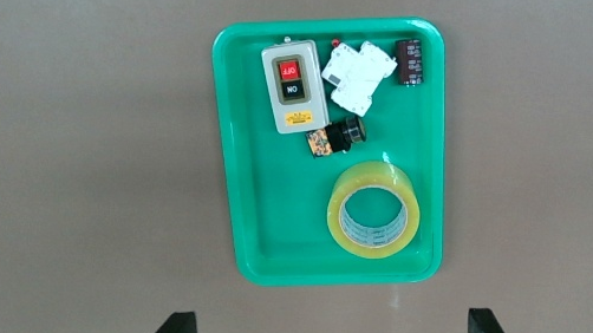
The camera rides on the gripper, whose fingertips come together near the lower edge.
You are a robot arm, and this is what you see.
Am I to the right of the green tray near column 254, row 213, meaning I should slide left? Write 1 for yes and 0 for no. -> 1
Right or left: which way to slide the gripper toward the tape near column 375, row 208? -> right
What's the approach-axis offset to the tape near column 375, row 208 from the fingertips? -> 42.8cm
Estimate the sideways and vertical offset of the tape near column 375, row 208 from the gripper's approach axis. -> right by 2.4cm / down by 5.7cm
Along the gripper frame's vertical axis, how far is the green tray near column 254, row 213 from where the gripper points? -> down by 6.2cm
